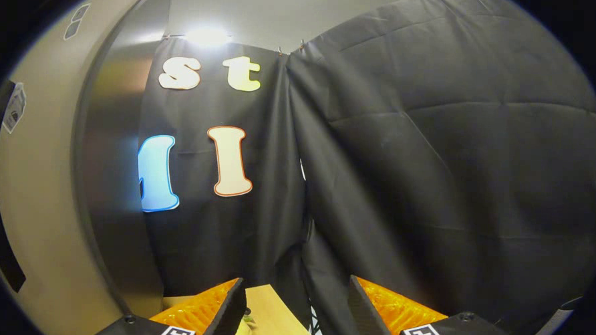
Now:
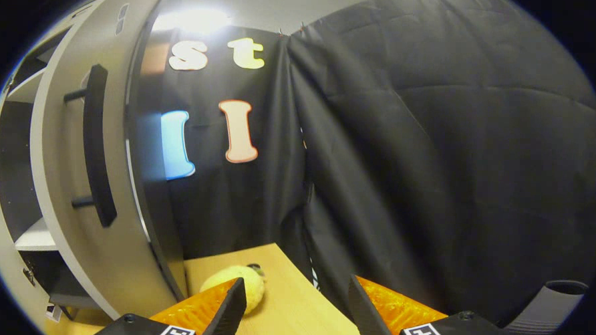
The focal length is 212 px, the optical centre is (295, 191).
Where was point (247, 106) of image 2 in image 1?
[240, 133]
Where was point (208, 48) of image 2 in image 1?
[201, 66]
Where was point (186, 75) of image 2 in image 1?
[176, 96]
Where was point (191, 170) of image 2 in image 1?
[175, 203]
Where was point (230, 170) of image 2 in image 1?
[221, 205]
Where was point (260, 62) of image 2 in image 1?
[256, 84]
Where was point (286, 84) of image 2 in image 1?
[284, 108]
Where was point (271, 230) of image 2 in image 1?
[265, 270]
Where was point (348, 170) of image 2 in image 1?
[352, 205]
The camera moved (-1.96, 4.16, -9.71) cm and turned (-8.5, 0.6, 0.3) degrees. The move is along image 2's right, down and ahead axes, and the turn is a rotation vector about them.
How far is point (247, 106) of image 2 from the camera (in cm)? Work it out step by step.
Same point in image 1: (240, 133)
Lens distortion: too large to triangulate
Depth ≈ 88.7 cm
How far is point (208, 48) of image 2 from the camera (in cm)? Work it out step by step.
Same point in image 1: (201, 66)
Lens distortion: too large to triangulate
Depth ≈ 73.1 cm
